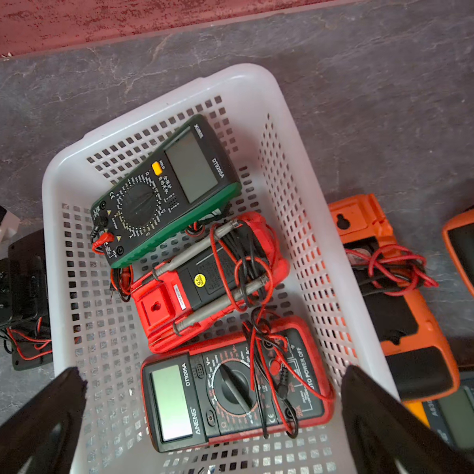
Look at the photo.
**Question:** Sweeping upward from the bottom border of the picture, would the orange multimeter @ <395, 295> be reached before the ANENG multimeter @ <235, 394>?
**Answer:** no

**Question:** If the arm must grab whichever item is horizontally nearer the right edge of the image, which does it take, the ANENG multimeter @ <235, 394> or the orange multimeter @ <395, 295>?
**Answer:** the orange multimeter

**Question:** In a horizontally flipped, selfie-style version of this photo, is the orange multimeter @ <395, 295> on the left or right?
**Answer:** left

